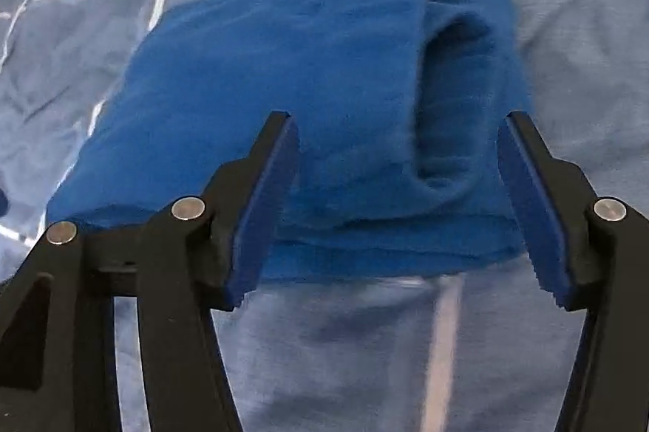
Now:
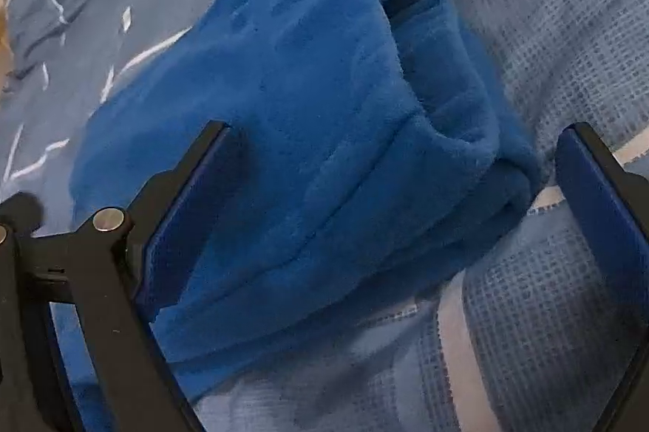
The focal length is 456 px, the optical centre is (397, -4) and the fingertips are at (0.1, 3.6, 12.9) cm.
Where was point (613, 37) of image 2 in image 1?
[636, 172]
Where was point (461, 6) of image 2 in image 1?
[540, 75]
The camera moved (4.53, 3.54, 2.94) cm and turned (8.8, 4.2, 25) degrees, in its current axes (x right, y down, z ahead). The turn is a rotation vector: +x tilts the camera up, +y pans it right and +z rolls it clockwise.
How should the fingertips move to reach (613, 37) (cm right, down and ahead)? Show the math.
In image 1: (636, 172)
Lens distortion: too large to triangulate
Depth ≈ 12.1 cm
Right of the camera ≈ 6.3 cm
Down from the camera ≈ 1.2 cm
Offset = (right, down, depth) − fingertips = (6.3, 1.2, 12.1) − (0.1, 3.6, 12.9) = (6.2, -2.4, -0.8) cm
Between the fingers? no
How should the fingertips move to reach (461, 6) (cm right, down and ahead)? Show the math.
In image 1: (540, 75)
Lens distortion: too large to triangulate
Depth ≈ 17.9 cm
Right of the camera = (x − centre x) × depth / focal length = (461 − 397) × 17.9 / 456 = 2.5 cm
Down from the camera = (y − centre y) × depth / focal length = (6 − (-4)) × 17.9 / 456 = 0.4 cm
Offset = (right, down, depth) − fingertips = (2.5, 0.4, 17.9) − (0.1, 3.6, 12.9) = (2.4, -3.2, 5.0) cm
Between the fingers? no
